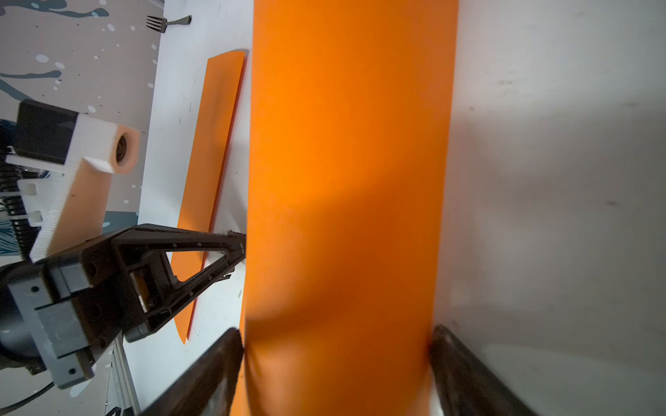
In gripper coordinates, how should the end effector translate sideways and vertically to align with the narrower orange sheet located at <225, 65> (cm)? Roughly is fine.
left by 12, then up by 10
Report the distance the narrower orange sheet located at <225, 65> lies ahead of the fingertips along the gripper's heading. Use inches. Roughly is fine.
9
